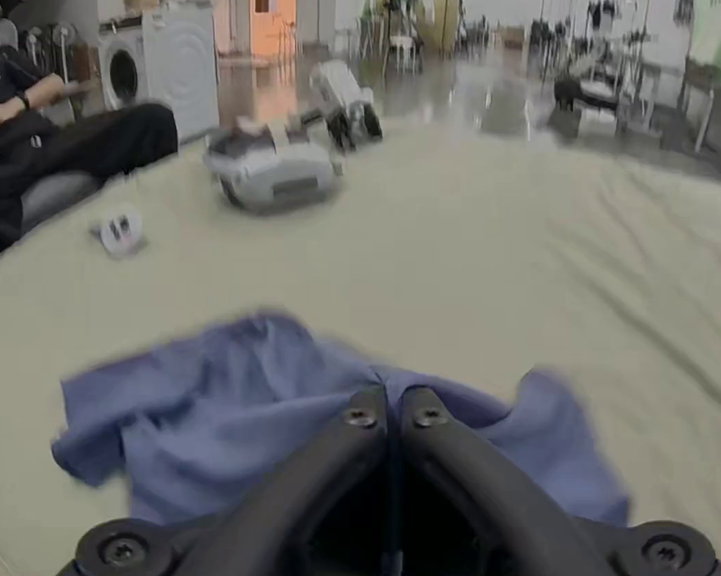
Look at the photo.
[request] Say how much deeper pixel (150, 65) sits than pixel (439, 236). Round it.
[reply] About 1.3 m.
[request] Say how much deeper pixel (280, 34) sits than pixel (128, 333). Round it.
[reply] About 5.6 m.
[request] Say how much deeper pixel (643, 74) sits than pixel (290, 286). Round it.
[reply] About 2.6 m.
[request] Could you estimate how far pixel (703, 138) is from the camera? Round it.
[reply] About 2.8 m.
[request] Tell me how far it is between pixel (643, 74) and pixel (150, 65). Round it.
[reply] About 4.6 m.
[request] Estimate how far pixel (280, 34) lies from pixel (290, 286) in the physical scene. Round it.
[reply] About 7.3 m.
